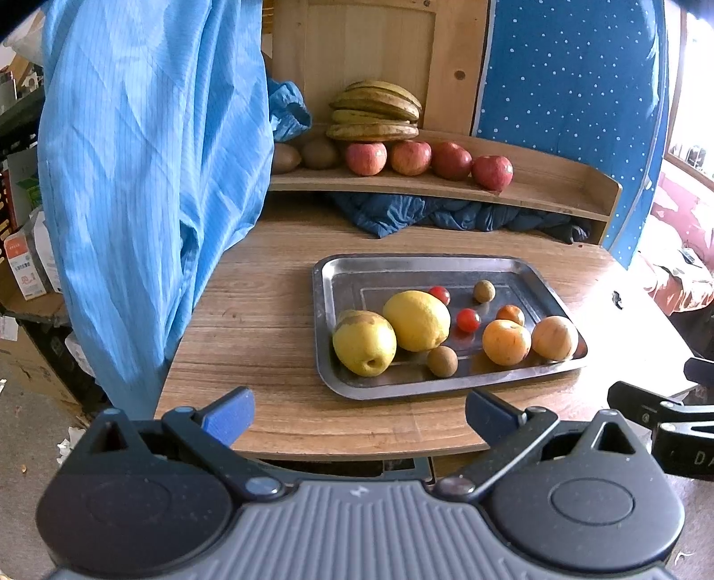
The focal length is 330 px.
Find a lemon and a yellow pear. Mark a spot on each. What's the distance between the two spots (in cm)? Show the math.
Lemon: at (420, 319), depth ≈ 27.5 cm
Yellow pear: at (363, 339), depth ≈ 25.1 cm
Difference across the image ≈ 5.0 cm
Depth difference = 27.5 - 25.1 = 2.4 cm
Distance = sqrt(difference across the image^2 + depth difference^2) = sqrt(5.0^2 + 2.4^2) = 5.5 cm
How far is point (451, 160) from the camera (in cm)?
46.9
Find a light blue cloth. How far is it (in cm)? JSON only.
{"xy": [155, 150], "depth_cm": 22.1}
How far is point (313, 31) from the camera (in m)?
0.383
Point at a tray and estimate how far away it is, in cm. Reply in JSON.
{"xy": [346, 280], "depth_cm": 38.2}
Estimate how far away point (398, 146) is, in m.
0.464
